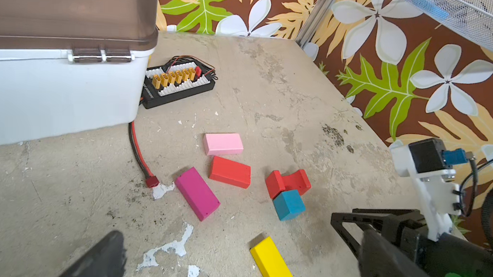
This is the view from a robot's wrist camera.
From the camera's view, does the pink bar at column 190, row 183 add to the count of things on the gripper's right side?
no
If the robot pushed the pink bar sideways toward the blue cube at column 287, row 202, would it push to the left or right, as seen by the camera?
right
